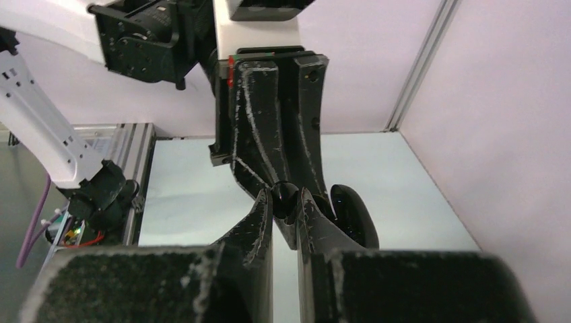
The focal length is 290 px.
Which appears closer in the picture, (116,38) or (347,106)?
(116,38)

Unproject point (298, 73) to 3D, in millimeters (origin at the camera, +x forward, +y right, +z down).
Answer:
(182, 7, -56)

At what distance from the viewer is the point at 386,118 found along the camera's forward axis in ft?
3.05

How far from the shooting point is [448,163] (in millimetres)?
726

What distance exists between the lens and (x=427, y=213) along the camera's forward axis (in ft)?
2.24

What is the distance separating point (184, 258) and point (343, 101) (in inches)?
33.87

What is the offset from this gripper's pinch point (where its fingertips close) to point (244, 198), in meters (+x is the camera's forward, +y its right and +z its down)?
(0.501, -0.096, 0.063)

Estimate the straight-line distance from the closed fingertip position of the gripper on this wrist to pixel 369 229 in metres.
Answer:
0.06

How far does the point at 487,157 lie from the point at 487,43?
0.791 ft

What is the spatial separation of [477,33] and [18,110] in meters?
0.83

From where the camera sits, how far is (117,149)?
2.321ft

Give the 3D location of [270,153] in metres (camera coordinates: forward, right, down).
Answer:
(0.189, -0.011, -0.006)

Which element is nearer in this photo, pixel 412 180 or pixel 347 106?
pixel 412 180

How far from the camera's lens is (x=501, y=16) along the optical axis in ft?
1.88

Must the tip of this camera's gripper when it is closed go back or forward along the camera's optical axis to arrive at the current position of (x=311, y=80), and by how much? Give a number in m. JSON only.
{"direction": "forward", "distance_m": 0.042}

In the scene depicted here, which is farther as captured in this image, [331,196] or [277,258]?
[331,196]

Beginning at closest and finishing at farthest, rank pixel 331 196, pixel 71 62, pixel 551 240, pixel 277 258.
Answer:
pixel 277 258 < pixel 331 196 < pixel 551 240 < pixel 71 62

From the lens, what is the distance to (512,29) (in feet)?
1.82

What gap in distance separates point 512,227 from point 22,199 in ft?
3.23

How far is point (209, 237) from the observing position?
0.57 metres

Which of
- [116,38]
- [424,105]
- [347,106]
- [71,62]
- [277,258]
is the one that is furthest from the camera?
[347,106]

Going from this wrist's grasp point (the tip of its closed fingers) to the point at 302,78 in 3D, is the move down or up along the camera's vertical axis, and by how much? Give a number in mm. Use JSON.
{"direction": "up", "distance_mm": 71}

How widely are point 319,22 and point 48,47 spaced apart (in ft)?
1.96

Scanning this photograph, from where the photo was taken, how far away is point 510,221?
1.872 feet

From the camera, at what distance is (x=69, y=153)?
0.43 metres

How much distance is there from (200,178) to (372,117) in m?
0.56

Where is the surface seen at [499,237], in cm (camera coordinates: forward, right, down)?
(59.5, 43.9, 15.6)
